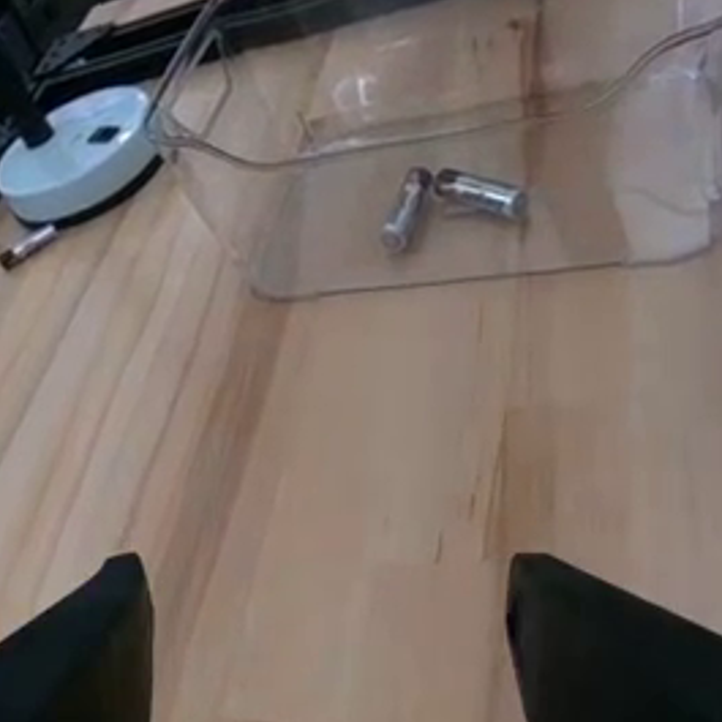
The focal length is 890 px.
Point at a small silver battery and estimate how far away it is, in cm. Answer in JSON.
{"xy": [469, 192], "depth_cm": 36.8}
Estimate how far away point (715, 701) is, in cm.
6.7
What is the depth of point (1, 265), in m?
0.597
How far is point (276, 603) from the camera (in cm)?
34.1
